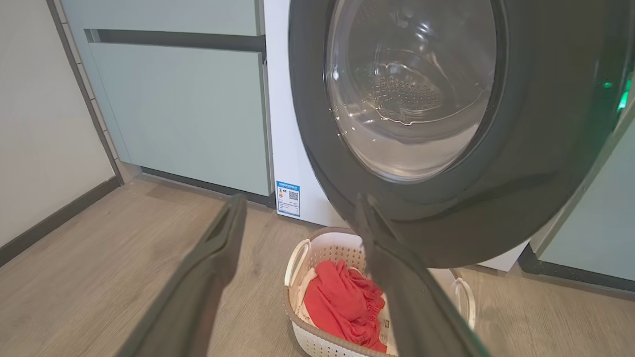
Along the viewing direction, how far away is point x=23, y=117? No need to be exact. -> 27 inches
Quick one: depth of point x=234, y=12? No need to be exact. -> 21 inches
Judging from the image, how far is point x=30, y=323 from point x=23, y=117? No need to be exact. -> 20 inches
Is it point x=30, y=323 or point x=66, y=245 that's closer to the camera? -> point x=30, y=323
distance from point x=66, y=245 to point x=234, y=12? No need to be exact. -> 31 inches
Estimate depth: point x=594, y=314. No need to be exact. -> 24 inches
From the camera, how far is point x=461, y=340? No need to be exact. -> 2 inches
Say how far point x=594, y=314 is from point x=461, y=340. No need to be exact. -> 34 inches
